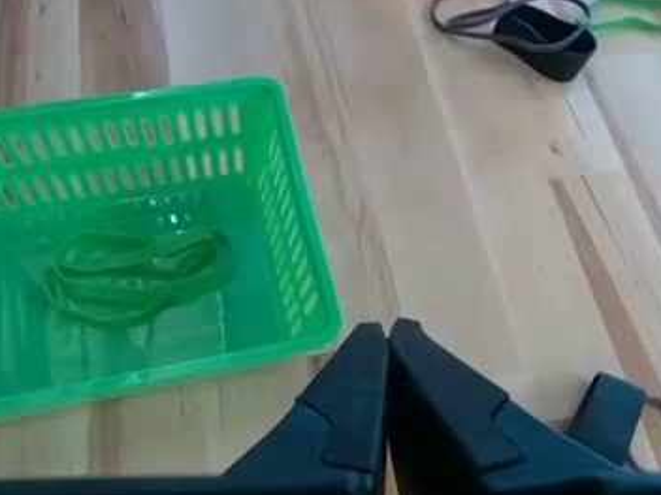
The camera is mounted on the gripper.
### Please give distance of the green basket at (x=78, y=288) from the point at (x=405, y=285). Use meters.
0.138 meters

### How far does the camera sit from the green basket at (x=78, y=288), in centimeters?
25.1 centimeters

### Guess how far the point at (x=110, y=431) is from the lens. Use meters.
0.234 meters

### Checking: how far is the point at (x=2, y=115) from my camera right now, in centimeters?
22.6 centimeters

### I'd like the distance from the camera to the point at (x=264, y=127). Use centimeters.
25.2 centimeters

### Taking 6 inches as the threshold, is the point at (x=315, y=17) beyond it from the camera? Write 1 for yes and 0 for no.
1

